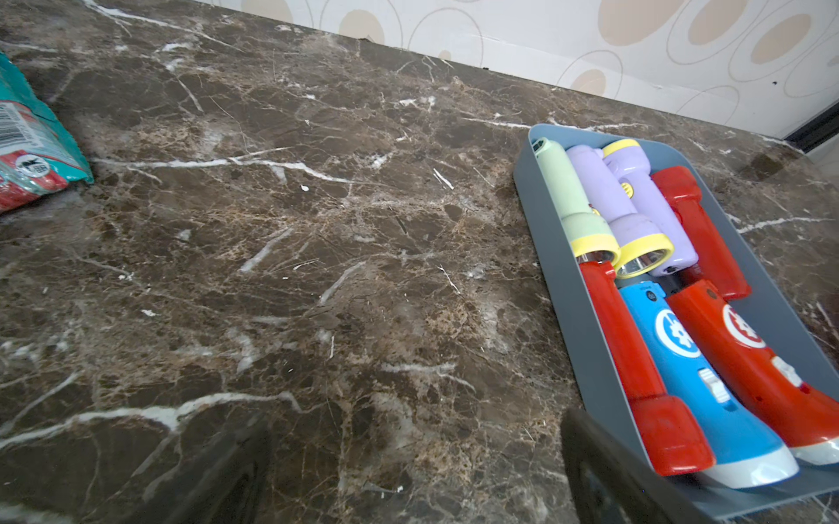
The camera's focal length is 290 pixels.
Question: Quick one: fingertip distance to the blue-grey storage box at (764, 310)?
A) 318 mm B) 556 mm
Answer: A) 318 mm

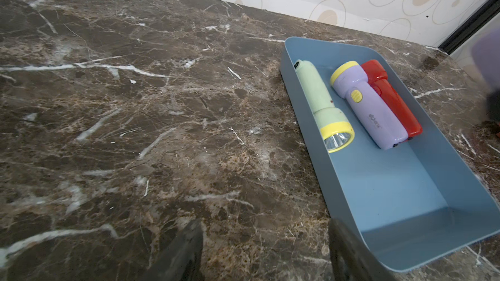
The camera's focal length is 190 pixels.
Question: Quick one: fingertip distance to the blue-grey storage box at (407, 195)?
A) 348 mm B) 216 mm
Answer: B) 216 mm

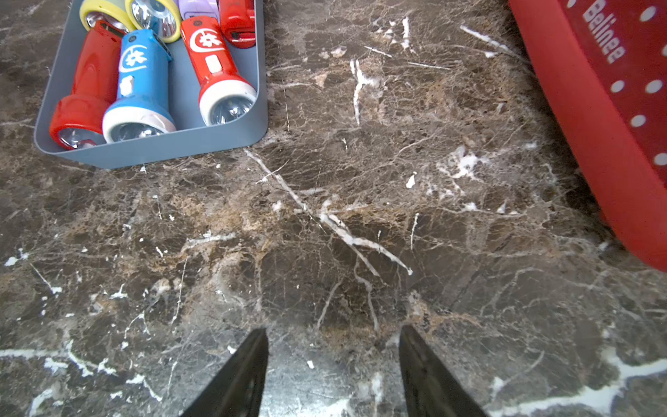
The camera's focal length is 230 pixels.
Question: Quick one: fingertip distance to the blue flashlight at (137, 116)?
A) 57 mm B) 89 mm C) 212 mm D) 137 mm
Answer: C) 212 mm

